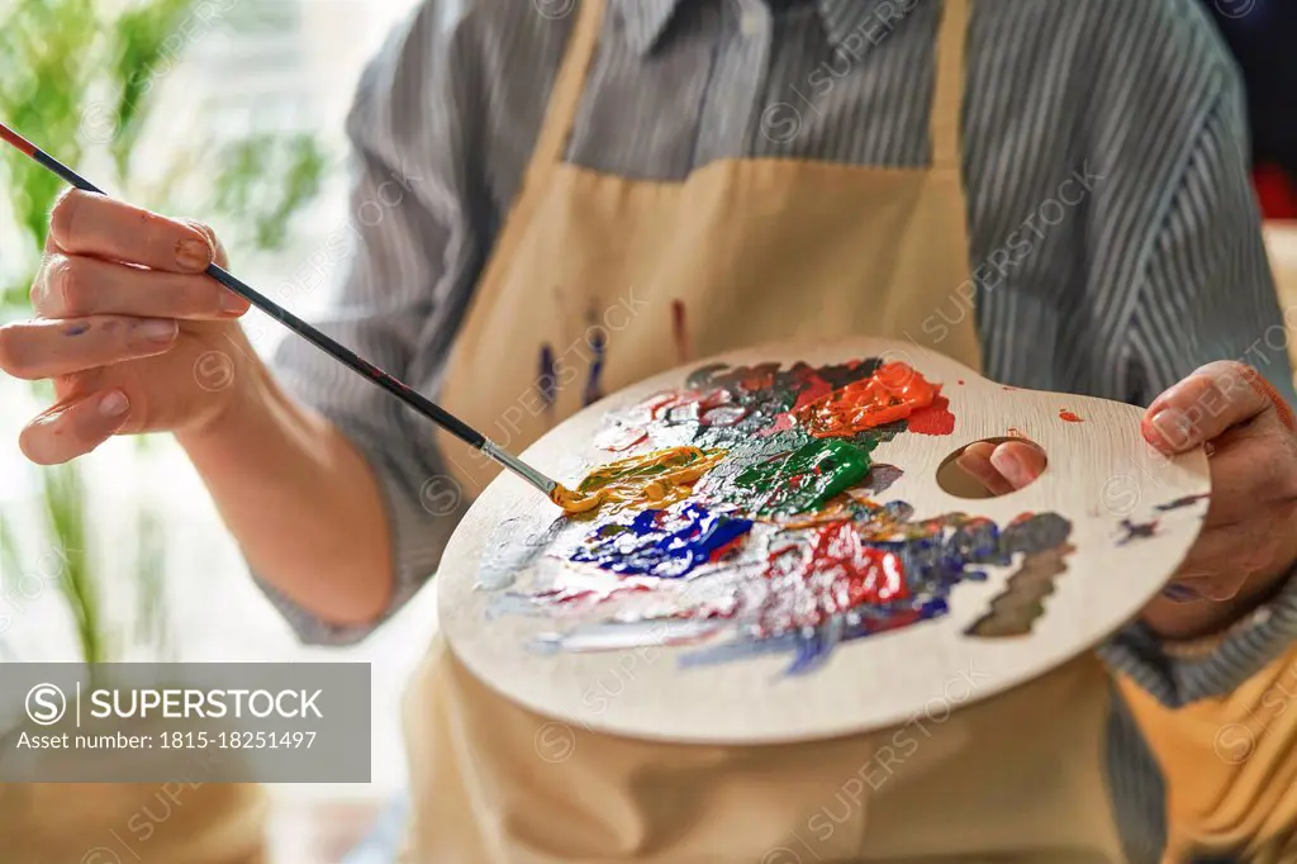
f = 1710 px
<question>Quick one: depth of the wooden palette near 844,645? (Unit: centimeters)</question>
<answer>73.9 cm</answer>
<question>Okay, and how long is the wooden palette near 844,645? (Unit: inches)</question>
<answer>13.4 in</answer>
